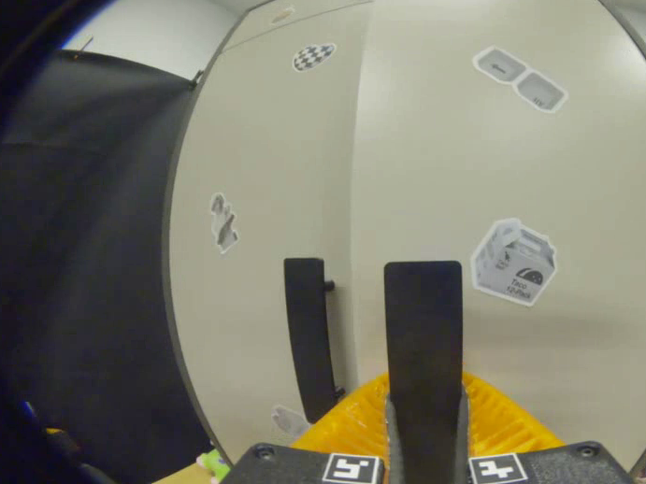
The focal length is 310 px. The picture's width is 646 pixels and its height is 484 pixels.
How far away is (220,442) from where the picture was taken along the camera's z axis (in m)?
0.293

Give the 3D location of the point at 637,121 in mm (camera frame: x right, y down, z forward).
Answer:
(180, -95, 92)

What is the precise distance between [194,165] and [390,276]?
27.4cm

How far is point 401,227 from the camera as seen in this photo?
15.3 centimetres

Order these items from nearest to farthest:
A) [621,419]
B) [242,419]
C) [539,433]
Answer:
[539,433]
[621,419]
[242,419]

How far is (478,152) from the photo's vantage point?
0.448 feet

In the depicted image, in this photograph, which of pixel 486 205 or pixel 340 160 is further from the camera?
pixel 340 160

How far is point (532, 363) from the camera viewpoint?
12.2cm

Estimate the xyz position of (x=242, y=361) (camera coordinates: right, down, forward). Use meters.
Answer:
(-0.083, 0.120, 0.254)

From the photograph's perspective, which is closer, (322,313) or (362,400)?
(362,400)

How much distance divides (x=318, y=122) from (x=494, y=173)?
0.152 metres

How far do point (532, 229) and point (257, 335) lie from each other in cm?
22.6

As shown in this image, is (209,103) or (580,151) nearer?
(580,151)

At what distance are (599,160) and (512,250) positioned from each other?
0.271ft

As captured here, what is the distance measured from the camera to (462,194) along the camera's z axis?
0.458ft

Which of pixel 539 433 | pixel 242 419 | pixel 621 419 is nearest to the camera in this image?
pixel 539 433

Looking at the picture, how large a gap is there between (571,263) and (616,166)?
0.074 metres

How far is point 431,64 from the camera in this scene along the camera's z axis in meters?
0.149

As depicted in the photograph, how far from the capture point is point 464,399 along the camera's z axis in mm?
96

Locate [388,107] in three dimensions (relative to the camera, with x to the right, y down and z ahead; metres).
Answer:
(0.033, -0.091, 0.159)

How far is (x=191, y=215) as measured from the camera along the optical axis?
292 millimetres

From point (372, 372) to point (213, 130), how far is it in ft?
0.982

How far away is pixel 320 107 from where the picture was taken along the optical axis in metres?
0.231
